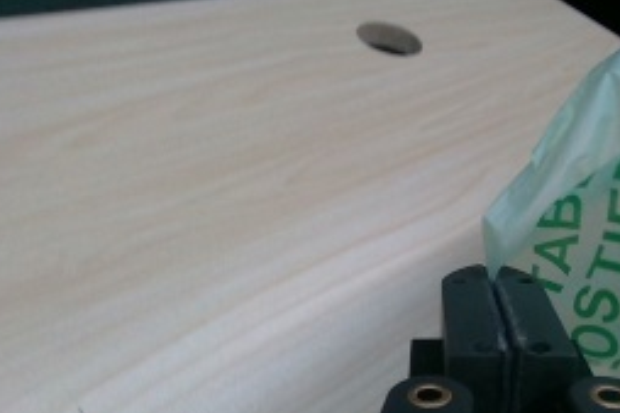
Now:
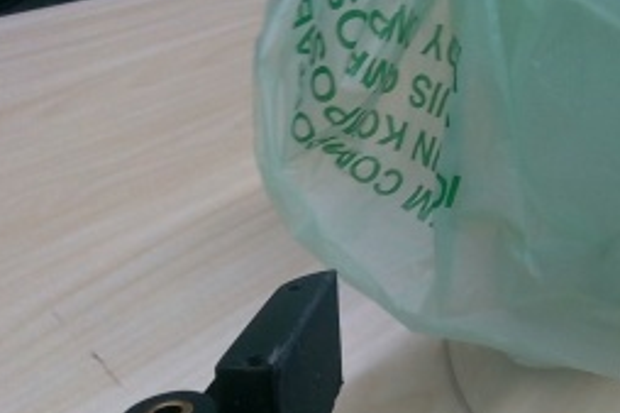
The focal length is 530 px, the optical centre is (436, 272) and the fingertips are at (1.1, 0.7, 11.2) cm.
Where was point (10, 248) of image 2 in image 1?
[30, 315]
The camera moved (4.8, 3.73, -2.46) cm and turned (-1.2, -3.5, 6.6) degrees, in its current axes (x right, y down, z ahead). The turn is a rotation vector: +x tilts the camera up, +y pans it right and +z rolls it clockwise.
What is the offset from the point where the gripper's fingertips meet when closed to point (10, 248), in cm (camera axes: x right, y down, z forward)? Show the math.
Same point in image 1: (30, 315)
Lens distortion: small
With the camera's turn undone = (30, 315) rotated by (1.2, 3.5, -6.6) degrees = (86, 345)
Disparity in y = 345 − 248 = 97 px
Pixels from centre = 345 − 272 = 73 px
Depth = (focal length × move down − pixels from centre × move ahead) / disparity = (530 × 3.73 − 73 × (-2.46)) / 97 = (1976.9 − (-179.58)) / 97 = 2156.48 / 97 = 22.2 cm
Right of the camera ≈ -18.0 cm
Down from the camera ≈ -1.0 cm
Offset = (right, down, depth) − fingertips = (-18.0, -1.0, 22.2) − (1.1, 0.7, 11.2) = (-19.1, -1.7, 11.0) cm
Between the fingers? no
